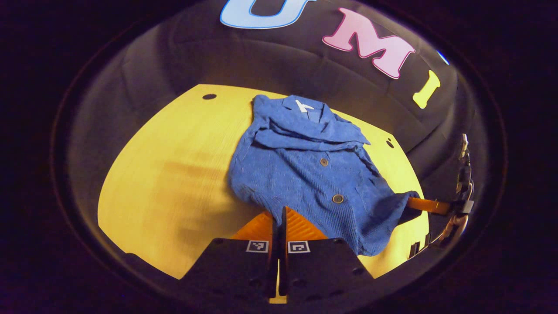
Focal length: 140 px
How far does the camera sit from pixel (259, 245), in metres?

0.071 metres.

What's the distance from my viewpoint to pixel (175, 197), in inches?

7.2 inches.

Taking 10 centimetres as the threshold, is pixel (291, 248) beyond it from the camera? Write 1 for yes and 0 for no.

0

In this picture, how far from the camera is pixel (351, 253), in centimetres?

5.6 centimetres.

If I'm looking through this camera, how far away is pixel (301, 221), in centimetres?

10.8 centimetres.

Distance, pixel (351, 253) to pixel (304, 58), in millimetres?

505 millimetres.

